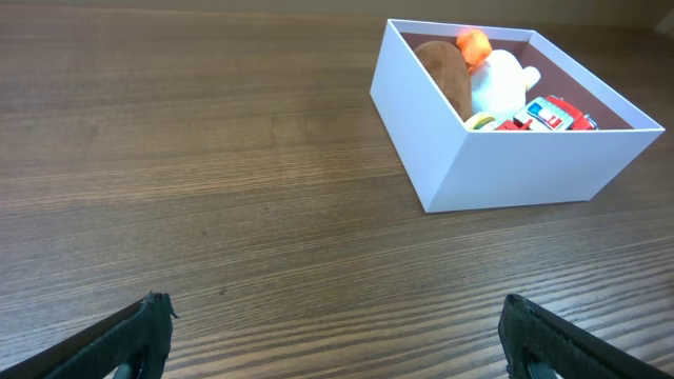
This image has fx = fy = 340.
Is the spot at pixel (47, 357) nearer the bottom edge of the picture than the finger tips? Yes.
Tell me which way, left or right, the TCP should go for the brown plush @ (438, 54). Right, judging by the image.
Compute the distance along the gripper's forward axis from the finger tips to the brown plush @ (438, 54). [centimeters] 28.1 cm.
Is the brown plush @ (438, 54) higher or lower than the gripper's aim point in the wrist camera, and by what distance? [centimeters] Shift 4.6 cm up to line up.
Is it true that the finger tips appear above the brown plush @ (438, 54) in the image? No.
